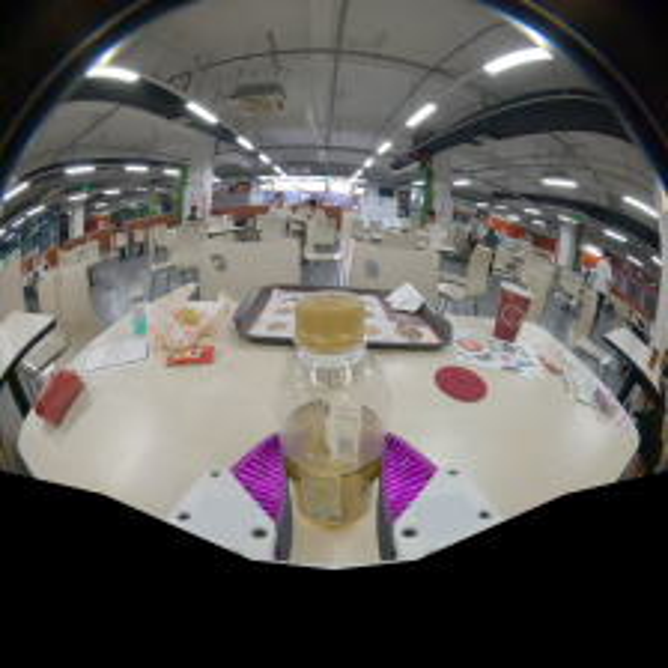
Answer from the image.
Q: Okay, how far behind pixel (x=147, y=454) does the red round coaster at (x=460, y=383) sit? Give it in m. Roughly is fine.
A: Relative to the camera, the red round coaster at (x=460, y=383) is deeper than pixel (x=147, y=454) by 0.17 meters.
Q: From where this photo was taken, how far away is the dark tray at (x=284, y=317)? Give it in m. Roughly is fine.
A: The estimated depth of the dark tray at (x=284, y=317) from the camera is 0.52 meters.
Q: Assess if pixel (x=445, y=159) is at a larger distance from the camera than pixel (x=183, y=329). Return a boolean.
A: true
Q: From the camera, how far is pixel (x=344, y=147)? Give it in m. Roughly is fine.
A: Pixel (x=344, y=147) sits 5.69 meters from the camera.
Q: Range to pixel (x=368, y=195)? Give it in m. Roughly is fine.
A: Seen from the camera, pixel (x=368, y=195) lies at a depth of 6.86 meters.
